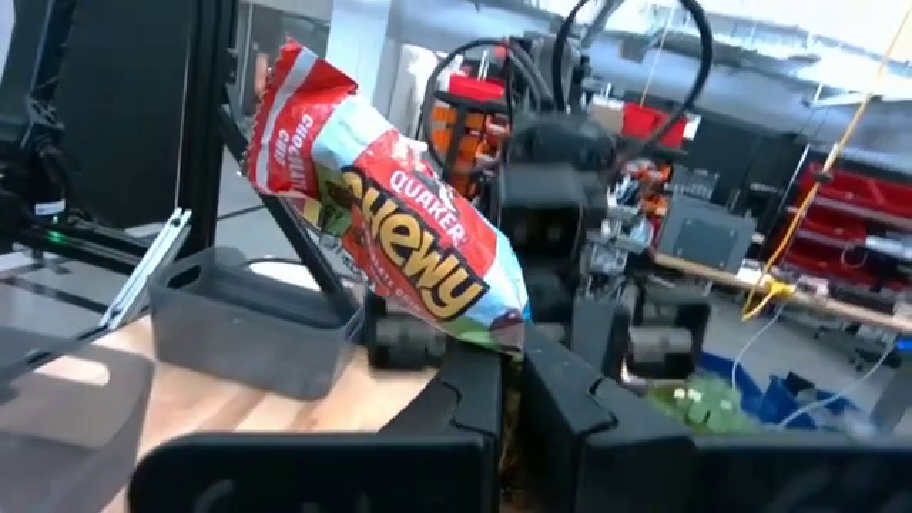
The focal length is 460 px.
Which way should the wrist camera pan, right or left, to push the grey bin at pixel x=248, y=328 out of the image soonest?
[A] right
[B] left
[A]
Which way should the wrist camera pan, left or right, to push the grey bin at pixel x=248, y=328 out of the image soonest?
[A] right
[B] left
[A]
